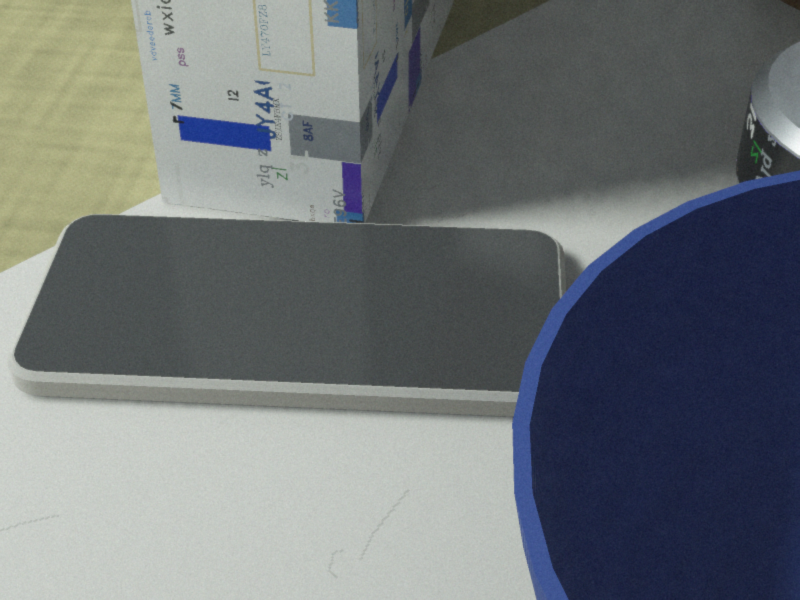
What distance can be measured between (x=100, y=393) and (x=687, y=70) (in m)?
0.235

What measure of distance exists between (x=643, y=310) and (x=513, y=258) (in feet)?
0.273

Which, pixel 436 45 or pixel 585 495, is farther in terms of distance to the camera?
pixel 436 45

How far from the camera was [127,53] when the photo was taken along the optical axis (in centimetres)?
44.9

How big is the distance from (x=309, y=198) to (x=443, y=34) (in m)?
0.120

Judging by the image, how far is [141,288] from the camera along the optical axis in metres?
0.338

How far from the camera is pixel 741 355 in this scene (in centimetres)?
28.4

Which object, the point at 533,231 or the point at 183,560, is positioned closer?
the point at 183,560

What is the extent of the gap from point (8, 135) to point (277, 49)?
0.392 ft

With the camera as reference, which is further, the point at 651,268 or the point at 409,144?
the point at 409,144

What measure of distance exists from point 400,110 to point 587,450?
176 mm

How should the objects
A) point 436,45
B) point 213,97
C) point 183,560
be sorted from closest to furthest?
point 183,560 → point 213,97 → point 436,45

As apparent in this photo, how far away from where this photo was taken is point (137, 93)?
16.86 inches

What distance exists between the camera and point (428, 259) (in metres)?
0.347

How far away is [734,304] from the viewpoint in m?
0.282

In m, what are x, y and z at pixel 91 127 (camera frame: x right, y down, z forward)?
(-0.100, -0.056, 0.413)

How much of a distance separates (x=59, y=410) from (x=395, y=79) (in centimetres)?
14.4

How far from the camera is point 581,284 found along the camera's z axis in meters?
0.248

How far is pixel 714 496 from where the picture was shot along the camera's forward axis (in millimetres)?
276

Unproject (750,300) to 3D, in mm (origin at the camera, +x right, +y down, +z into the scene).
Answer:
(78, 0, 283)

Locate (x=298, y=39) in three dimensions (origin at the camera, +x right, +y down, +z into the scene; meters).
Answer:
(-0.027, -0.068, 0.333)

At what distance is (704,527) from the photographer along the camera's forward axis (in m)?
0.272

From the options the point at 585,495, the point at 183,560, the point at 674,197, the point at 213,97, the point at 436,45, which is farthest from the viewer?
the point at 436,45
